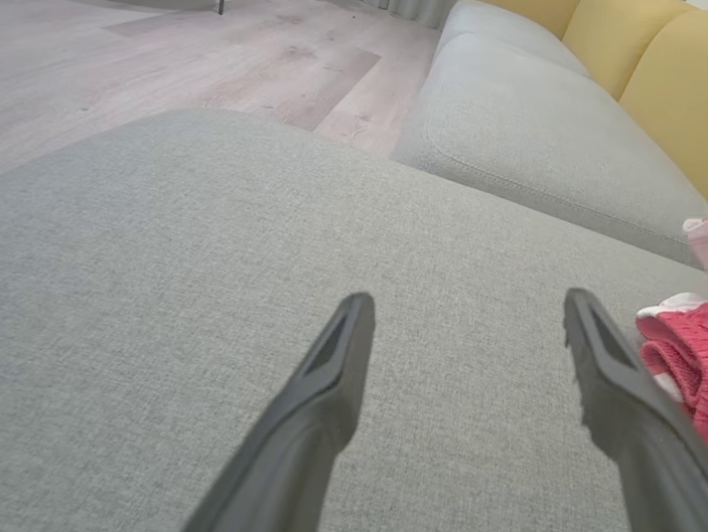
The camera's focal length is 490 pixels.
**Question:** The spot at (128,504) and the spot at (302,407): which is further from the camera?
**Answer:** the spot at (128,504)

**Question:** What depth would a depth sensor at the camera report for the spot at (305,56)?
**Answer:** around 1980mm

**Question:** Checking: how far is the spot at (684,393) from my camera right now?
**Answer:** around 229mm

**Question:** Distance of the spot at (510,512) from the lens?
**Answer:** around 202mm

